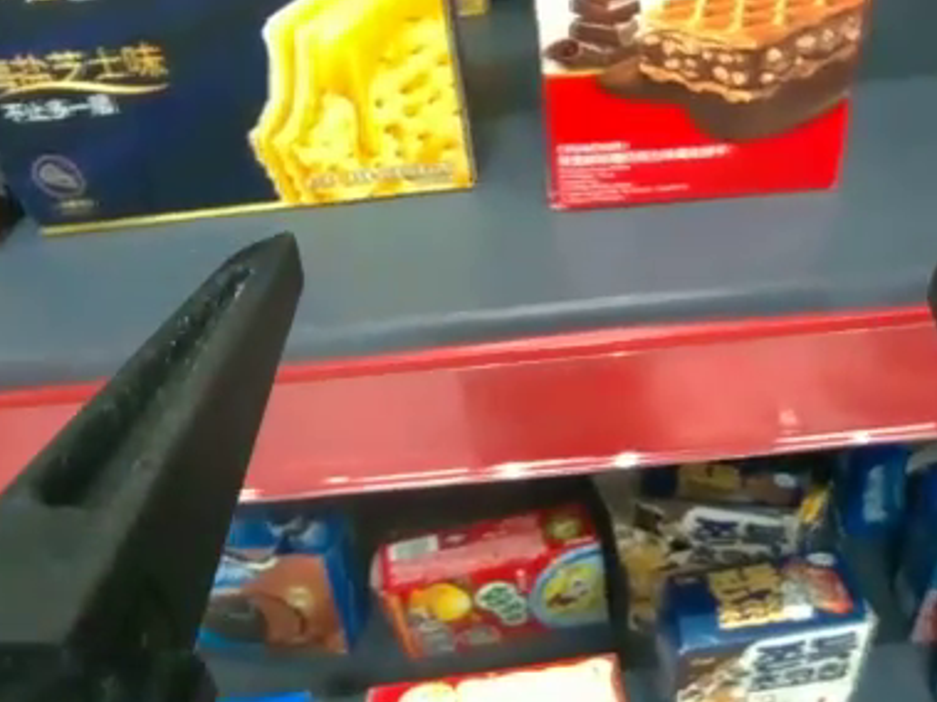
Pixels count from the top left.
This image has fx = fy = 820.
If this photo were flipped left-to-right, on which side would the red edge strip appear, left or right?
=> left
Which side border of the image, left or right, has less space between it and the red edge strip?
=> right
